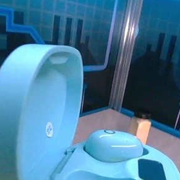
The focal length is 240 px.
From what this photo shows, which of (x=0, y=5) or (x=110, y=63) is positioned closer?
(x=0, y=5)

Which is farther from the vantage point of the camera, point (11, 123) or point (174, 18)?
point (174, 18)

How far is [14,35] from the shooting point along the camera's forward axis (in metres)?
0.58

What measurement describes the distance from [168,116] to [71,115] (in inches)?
30.57

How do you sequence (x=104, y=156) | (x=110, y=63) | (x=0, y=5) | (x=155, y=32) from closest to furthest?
(x=104, y=156)
(x=0, y=5)
(x=155, y=32)
(x=110, y=63)

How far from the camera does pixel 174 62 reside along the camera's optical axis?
0.78 m

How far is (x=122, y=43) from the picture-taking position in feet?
2.87

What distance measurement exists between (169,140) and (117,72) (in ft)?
1.08

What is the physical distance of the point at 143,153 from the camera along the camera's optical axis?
86mm

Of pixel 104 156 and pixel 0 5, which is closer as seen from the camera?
pixel 104 156

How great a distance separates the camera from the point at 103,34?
0.80 meters

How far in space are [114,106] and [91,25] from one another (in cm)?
33.3

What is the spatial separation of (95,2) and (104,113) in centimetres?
36.0

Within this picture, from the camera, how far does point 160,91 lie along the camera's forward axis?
0.83 m

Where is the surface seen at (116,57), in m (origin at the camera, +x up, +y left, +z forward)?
(0.119, -0.099, 0.888)

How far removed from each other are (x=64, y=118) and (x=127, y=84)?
834 millimetres

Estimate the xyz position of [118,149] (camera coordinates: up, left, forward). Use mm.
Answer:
(-20, -9, 77)

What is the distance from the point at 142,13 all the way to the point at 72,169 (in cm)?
84.4

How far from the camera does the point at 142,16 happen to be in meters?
0.84

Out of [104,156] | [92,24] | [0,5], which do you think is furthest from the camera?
[92,24]

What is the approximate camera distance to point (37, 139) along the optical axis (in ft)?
0.24

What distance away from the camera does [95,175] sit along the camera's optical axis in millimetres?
68

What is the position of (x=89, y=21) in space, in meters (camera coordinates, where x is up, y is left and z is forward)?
(0.206, 0.000, 0.738)
